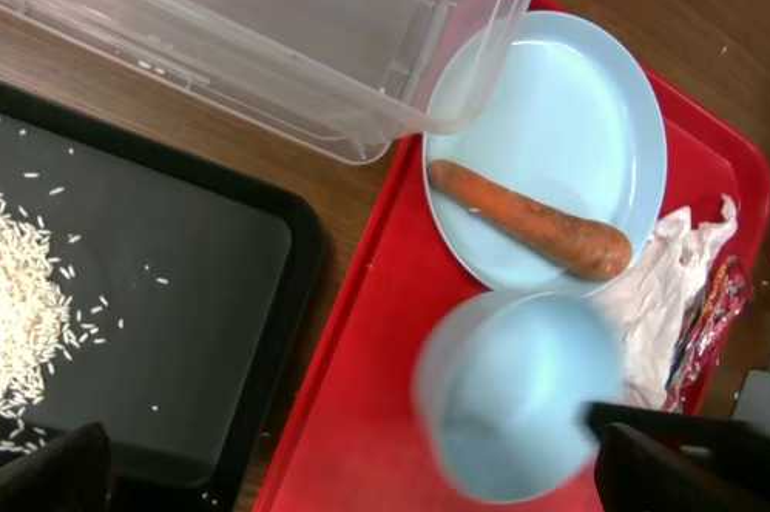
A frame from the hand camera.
[request] Work out how much the end effector should move sideways and vertically to point at the plate at <565, 139>. I need it in centimeters.
[reply] 14.0 cm to the right, then 0.5 cm up
[request] Left or right: which way must the jaws travel to line up with the carrot at <579, 242>?
[reply] right
[request] How far does the plate at <565, 139> lie from the point of view of this shot in centimeters?
[reply] roughly 33.9 cm
[request] How far must the jaws travel forward to reach the level of the black tray at <170, 213> in centimeters?
[reply] roughly 18.9 cm
[request] Sideways adjustment for the black tray at <170, 213> in centimeters?
[reply] 10.3 cm to the left
